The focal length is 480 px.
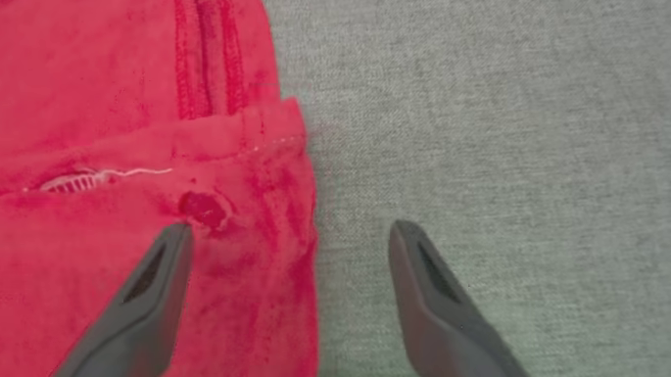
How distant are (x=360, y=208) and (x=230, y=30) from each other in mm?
82

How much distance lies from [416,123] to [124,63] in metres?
0.105

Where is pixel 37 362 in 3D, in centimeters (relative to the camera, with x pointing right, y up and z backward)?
(-7.9, -4.7, -12.4)

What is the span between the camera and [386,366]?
0.425 ft

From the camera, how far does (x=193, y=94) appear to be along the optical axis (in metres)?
0.157

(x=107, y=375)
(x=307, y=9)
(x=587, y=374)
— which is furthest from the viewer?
(x=307, y=9)

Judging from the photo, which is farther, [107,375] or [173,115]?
[173,115]

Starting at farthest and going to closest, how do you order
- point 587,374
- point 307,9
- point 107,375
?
1. point 307,9
2. point 587,374
3. point 107,375

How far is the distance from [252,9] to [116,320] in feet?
0.440

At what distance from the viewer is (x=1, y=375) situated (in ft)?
0.407

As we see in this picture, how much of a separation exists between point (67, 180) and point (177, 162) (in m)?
0.037

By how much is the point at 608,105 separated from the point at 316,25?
0.322 ft

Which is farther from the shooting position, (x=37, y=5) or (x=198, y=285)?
(x=37, y=5)

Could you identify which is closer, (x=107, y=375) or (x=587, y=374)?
(x=107, y=375)

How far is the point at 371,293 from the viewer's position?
13.6 cm

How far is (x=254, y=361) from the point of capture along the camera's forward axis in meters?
0.125

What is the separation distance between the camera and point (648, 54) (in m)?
0.166

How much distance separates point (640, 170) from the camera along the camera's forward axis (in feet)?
0.487

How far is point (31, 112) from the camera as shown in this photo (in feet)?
0.525

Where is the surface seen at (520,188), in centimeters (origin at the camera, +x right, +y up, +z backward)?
(5.3, 0.0, -14.7)

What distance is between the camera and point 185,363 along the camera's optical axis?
12.3 centimetres

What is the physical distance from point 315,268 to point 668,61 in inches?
5.18

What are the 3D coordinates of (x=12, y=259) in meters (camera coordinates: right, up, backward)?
(-0.094, -0.021, -0.135)
